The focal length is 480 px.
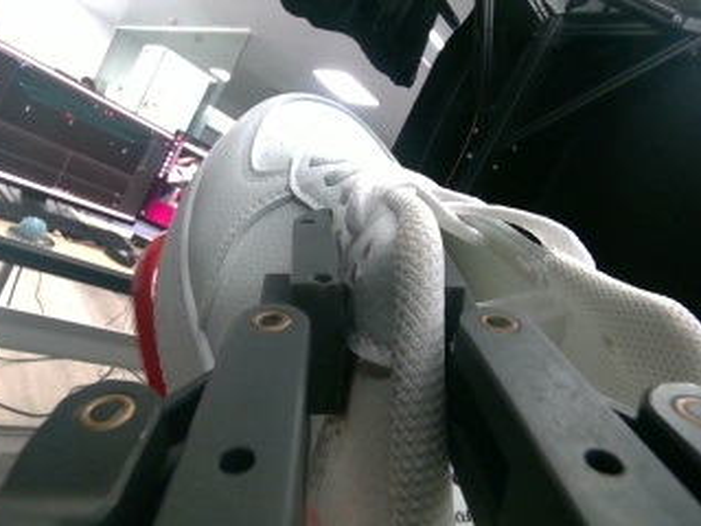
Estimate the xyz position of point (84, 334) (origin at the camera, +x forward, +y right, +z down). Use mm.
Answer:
(1674, -969, 259)

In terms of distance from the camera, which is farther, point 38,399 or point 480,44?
point 38,399

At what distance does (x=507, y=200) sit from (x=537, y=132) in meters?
0.223

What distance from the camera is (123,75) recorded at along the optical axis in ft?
14.455

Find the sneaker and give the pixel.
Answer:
(246, 209)

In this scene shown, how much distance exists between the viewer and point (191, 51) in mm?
4568

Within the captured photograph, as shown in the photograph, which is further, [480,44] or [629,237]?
[480,44]

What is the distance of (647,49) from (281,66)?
3992 millimetres

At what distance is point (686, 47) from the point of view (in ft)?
3.712

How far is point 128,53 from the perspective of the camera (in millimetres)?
4391

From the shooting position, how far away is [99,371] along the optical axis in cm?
216.5

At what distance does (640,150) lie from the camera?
1.274m

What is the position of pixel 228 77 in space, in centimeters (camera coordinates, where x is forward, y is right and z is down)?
(485.0, -126.2, -191.4)

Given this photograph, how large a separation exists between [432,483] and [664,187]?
4.572 feet

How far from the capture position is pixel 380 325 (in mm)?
90

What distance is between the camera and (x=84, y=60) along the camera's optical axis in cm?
406.8

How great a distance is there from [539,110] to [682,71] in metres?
0.352

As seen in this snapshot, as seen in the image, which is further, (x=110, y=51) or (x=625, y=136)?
(x=110, y=51)
